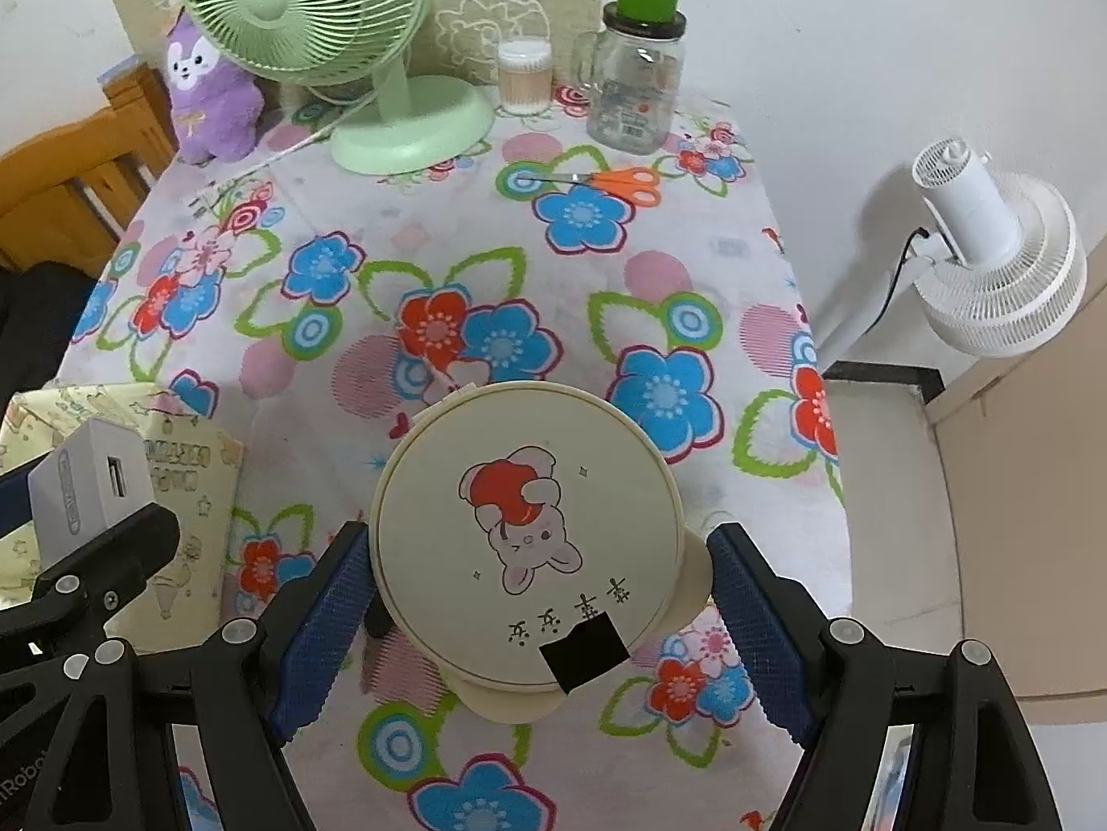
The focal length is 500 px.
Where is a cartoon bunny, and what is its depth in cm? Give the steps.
Position in the image: (513, 493)
Opposite edges: (500, 459), (541, 565)
Span in the image = √((541 − 500)² + (565 − 459)²) = 114 px
Real span ≈ 2.6 cm
Depth = focal length × real span / span in the image = 500 × 2.6 / 114 = 11.4 cm
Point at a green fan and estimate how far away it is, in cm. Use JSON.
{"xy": [298, 16], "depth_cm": 23.4}
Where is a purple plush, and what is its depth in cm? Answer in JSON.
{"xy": [214, 93], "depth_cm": 37.6}
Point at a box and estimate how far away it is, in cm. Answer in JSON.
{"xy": [191, 456], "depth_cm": 23.9}
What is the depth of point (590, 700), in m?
0.241
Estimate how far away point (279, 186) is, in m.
0.425
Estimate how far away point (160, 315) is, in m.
0.357
